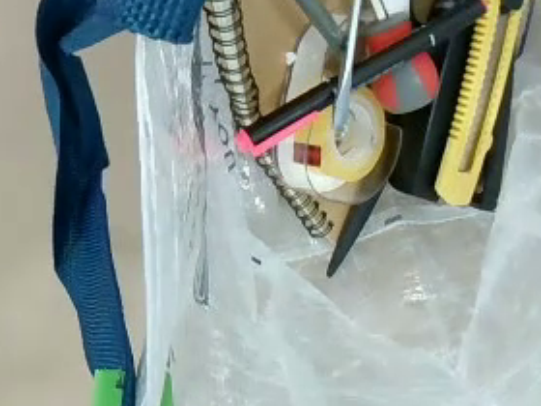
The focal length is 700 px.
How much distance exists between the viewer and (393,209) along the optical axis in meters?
0.36

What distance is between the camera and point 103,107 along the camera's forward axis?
0.34 metres

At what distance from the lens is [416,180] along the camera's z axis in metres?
0.32

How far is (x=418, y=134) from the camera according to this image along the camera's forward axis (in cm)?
31.9

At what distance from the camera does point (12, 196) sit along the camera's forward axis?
13.46 inches

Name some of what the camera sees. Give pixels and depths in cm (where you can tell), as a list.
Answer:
- yellow-and-black utility knife (484, 66): 29.7 cm
- navy strap (84, 211)
- black pen (364, 74)

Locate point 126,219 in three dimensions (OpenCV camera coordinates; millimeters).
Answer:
(-75, 9, 359)

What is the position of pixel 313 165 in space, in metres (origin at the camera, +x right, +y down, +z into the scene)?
(0.020, -0.017, 0.323)

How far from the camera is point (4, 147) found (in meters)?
0.34

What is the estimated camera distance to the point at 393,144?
1.093 feet

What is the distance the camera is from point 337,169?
1.068 ft
